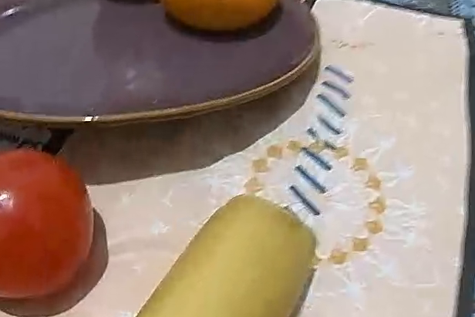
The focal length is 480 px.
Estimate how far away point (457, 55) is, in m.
0.20
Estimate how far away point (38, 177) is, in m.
0.14
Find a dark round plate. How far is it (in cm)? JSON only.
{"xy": [54, 52], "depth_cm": 22.3}
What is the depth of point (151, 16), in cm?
24.0
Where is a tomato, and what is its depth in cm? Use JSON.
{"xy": [20, 222], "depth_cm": 13.1}
